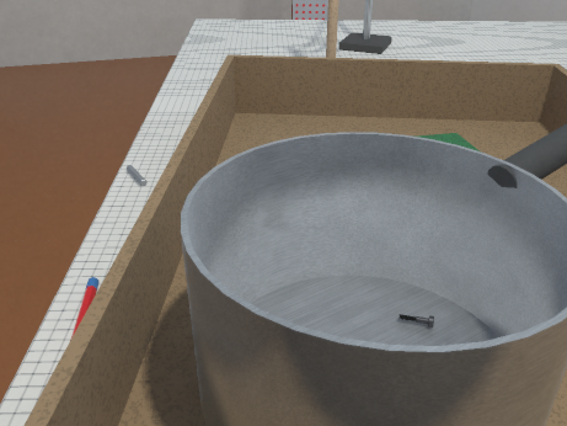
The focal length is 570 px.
- The spot at pixel [466, 26] is it farther from camera than the pot located at [378, 262]? (Y/N)
- Y
- By how much does the camera's distance to the spot at pixel [508, 195] exceed its distance to the spot at pixel [229, 401]?
- 7.4 cm
- What distance is the spot at pixel [213, 140] from the camera at?
- 57.1 cm
- Depth to the spot at pixel [103, 289], please.
- 29.9 cm
- Are the camera and the spot at pixel [408, 185] separated by more than 78 cm? (Y/N)
- N
